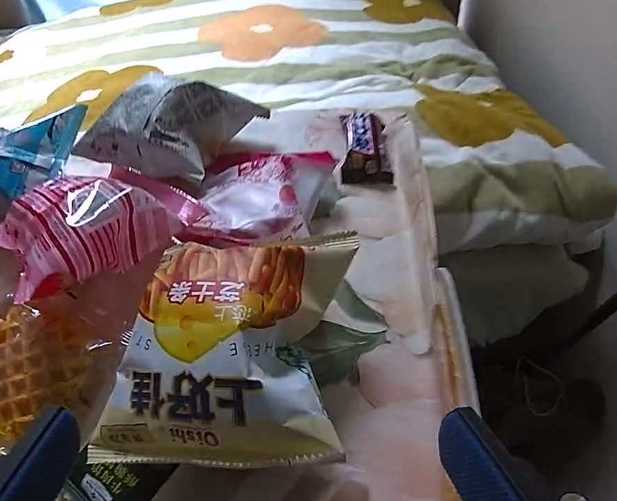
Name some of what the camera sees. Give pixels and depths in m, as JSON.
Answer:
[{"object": "flowered quilt", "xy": [256, 30], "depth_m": 0.872}, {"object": "waffle bag", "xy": [33, 364], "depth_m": 0.197}, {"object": "pink bag", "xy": [89, 233], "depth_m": 0.215}, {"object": "grey bag", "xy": [171, 122], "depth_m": 0.283}, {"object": "small chocolate bar", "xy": [363, 149], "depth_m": 0.315}]

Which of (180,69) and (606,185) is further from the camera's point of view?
(180,69)

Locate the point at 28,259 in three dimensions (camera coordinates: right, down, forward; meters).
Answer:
(-0.156, 0.002, 0.203)

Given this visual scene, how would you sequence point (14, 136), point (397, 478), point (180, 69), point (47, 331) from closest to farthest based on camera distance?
point (397, 478)
point (47, 331)
point (14, 136)
point (180, 69)

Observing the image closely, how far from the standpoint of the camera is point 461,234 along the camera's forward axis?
511 millimetres

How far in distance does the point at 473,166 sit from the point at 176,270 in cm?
44.9

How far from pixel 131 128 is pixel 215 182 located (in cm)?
7.2

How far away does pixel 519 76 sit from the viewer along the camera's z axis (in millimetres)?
923

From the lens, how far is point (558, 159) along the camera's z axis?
1.611ft

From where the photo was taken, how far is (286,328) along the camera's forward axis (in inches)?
7.22

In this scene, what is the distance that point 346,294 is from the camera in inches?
10.14

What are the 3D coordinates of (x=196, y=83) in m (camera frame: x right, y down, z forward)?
(-0.081, -0.127, 0.298)

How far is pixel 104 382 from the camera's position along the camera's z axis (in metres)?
0.214

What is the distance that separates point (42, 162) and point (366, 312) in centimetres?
26.1

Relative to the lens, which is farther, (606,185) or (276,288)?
(606,185)

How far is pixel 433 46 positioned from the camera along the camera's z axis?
0.811 m

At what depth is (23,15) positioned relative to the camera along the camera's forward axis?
1.195 m

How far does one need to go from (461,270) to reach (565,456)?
0.451 m
